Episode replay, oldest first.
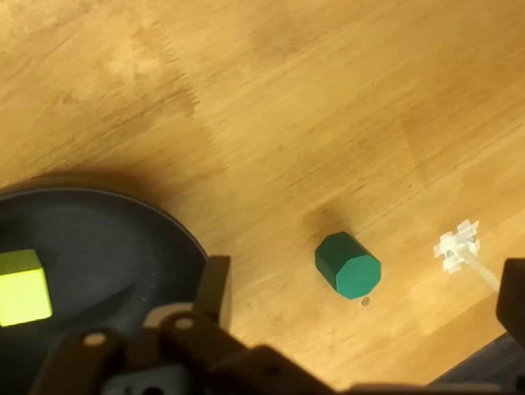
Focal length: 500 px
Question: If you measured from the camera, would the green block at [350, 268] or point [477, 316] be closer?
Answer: the green block at [350, 268]

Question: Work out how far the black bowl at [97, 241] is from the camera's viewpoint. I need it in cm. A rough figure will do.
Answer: about 32 centimeters

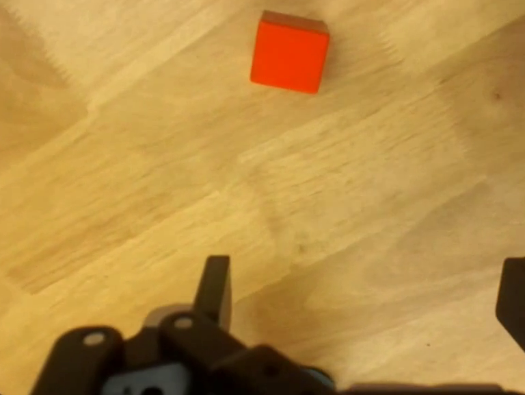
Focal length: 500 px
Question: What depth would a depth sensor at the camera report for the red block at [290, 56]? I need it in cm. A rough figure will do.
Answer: about 24 centimeters

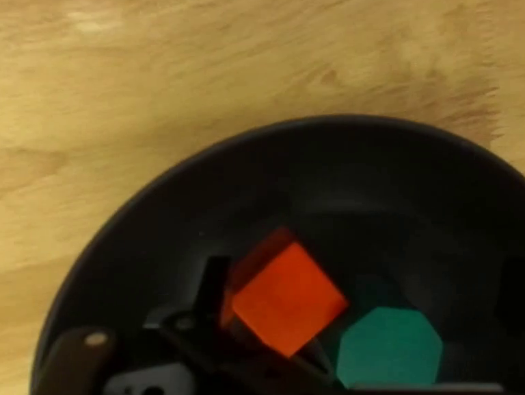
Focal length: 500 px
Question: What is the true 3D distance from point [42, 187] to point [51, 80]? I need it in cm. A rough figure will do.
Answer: about 4 centimeters

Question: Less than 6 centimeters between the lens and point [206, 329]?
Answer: no

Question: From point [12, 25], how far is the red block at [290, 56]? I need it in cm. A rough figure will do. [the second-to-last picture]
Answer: about 15 centimeters

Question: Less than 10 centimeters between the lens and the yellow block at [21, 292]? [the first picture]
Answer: no

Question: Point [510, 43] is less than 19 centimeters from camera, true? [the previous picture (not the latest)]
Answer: no

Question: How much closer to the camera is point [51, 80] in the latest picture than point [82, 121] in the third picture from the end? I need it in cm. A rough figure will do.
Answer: 11 centimeters

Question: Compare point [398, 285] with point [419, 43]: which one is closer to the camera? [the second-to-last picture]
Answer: point [419, 43]

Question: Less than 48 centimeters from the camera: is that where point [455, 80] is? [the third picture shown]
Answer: yes

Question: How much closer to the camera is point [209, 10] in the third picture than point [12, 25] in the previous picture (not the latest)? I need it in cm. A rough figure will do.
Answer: 9 centimeters

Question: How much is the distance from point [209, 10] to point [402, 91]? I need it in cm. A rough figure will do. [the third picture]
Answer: about 8 centimeters

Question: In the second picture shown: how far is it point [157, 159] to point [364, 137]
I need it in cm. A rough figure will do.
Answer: about 12 centimeters

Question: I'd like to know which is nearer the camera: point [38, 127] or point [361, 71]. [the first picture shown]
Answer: point [38, 127]

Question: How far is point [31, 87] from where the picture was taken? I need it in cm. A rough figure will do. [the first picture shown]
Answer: about 28 centimeters

